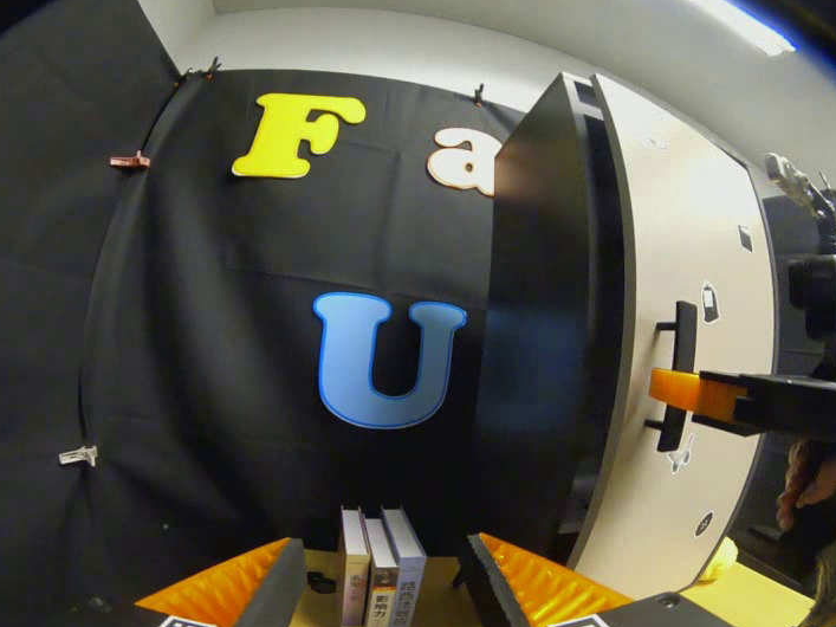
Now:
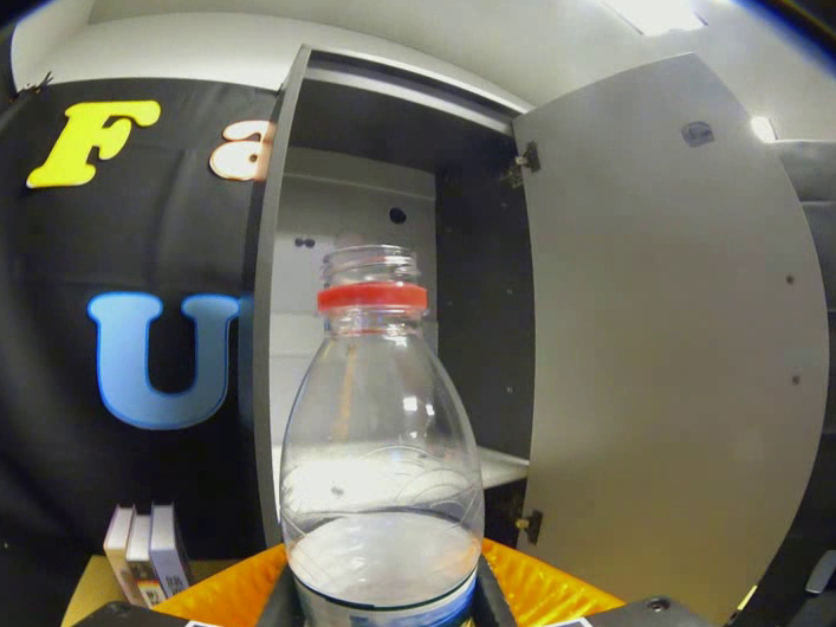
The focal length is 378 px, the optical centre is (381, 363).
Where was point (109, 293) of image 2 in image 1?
[336, 292]
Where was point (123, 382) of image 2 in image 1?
[345, 381]
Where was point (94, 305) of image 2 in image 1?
[319, 303]
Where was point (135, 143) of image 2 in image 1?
[346, 140]
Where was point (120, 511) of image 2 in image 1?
[345, 512]
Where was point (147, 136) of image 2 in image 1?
[357, 134]
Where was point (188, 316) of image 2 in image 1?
[415, 322]
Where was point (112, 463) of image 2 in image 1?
[318, 459]
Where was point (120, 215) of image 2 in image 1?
[342, 213]
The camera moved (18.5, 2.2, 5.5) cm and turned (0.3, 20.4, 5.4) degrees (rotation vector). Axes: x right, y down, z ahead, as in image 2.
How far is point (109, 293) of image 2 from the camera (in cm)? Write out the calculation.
In image 1: (336, 292)
Lens distortion: too large to triangulate
Depth by eye ~ 60.3 cm
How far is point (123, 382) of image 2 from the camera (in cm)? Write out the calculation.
In image 1: (345, 381)
Lens distortion: too large to triangulate
Depth by eye ~ 62.4 cm
